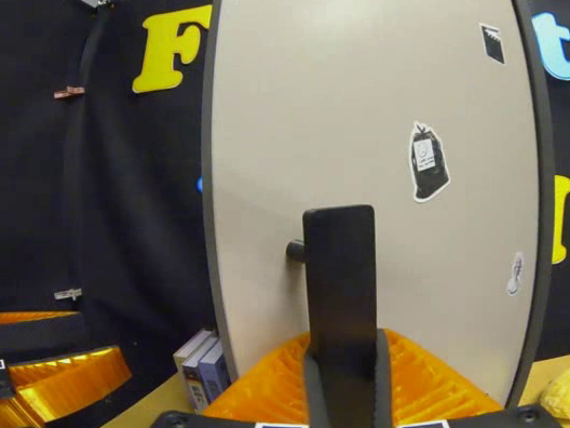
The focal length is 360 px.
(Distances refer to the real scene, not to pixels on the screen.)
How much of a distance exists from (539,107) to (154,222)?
891 mm

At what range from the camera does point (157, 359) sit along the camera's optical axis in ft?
3.05

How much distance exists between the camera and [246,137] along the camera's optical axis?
0.14m

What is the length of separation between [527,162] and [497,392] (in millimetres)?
301

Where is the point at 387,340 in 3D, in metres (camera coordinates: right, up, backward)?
(0.041, -0.062, -0.134)

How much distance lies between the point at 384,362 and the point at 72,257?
1.04 m

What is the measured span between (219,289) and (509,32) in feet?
1.23

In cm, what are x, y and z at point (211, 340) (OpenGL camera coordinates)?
(-14.3, -26.6, -59.5)

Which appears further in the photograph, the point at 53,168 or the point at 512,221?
the point at 53,168

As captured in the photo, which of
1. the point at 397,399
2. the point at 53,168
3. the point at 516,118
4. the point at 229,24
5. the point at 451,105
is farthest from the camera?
the point at 53,168

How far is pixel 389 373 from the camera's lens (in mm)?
108

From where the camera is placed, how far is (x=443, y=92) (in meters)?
0.21

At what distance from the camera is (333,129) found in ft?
0.54

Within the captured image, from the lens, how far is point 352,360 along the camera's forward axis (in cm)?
12.6

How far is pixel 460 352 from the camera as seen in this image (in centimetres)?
23.8

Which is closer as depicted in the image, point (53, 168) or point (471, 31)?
point (471, 31)

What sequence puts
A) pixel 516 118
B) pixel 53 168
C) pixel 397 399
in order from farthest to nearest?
1. pixel 53 168
2. pixel 516 118
3. pixel 397 399

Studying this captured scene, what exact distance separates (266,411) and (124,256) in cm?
94.5

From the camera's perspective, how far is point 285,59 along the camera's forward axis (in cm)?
15.0

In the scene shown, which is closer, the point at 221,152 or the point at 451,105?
the point at 221,152

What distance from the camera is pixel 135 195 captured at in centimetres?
90.4

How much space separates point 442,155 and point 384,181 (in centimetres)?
6.0

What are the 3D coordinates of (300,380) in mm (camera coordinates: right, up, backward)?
(3, -68, -111)
